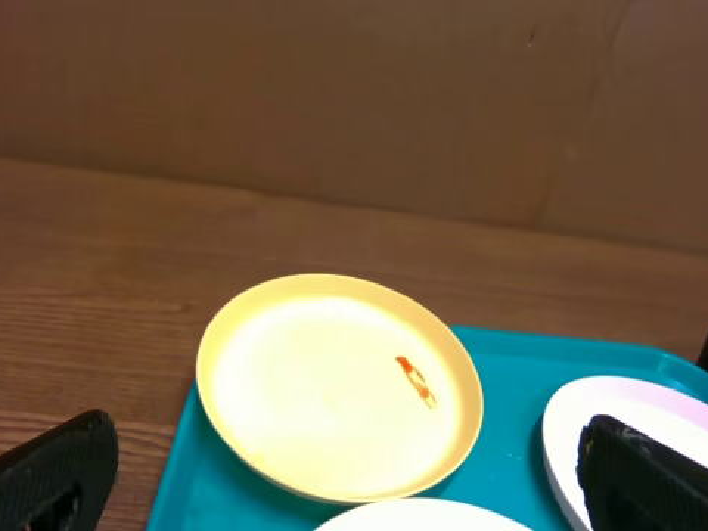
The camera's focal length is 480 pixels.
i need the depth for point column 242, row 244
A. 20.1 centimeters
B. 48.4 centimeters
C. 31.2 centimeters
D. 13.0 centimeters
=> B
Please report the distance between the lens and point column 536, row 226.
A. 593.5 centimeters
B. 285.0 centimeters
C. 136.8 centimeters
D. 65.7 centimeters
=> D
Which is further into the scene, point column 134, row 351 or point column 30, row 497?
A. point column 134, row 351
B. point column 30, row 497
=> A
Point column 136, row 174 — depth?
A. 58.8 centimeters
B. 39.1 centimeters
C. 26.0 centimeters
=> A
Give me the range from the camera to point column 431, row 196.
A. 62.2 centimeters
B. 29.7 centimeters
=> A
